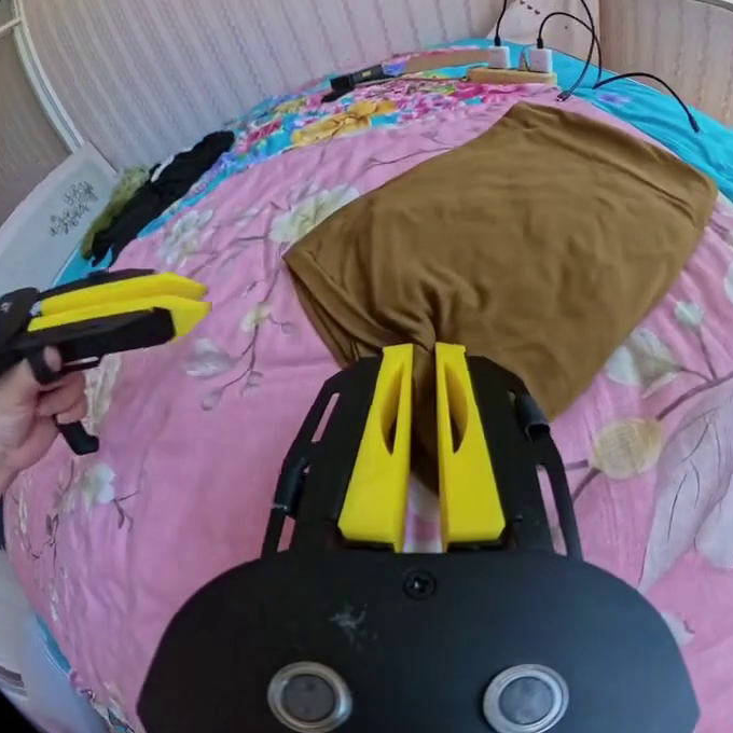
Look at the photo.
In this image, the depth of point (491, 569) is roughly 5 centimeters.
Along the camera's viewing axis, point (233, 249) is 31 centimeters out.
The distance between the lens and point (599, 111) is 25 centimeters.
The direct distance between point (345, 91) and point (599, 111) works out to 68 centimeters.
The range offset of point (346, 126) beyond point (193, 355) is 20 centimeters.
